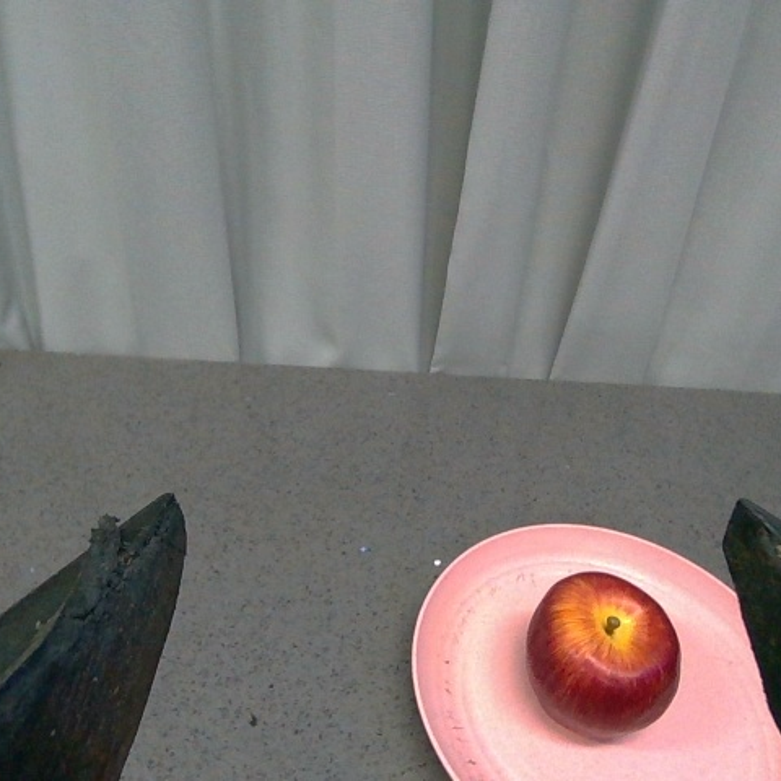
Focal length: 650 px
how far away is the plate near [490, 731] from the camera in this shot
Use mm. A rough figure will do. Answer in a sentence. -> In this image, the depth of the plate near [490, 731] is roughly 358 millimetres.
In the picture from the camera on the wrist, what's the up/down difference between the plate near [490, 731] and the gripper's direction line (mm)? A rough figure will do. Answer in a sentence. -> In the wrist camera image, the vertical offset of the plate near [490, 731] from the gripper's pointing line is 271 millimetres down.
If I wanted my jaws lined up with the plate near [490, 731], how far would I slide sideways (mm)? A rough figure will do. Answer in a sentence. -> I need to move sideways to line up with the plate near [490, 731], and the move is 46 millimetres to the right.
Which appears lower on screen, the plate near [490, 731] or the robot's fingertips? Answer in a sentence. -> The plate near [490, 731] is lower in the frame.
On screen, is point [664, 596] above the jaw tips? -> No.
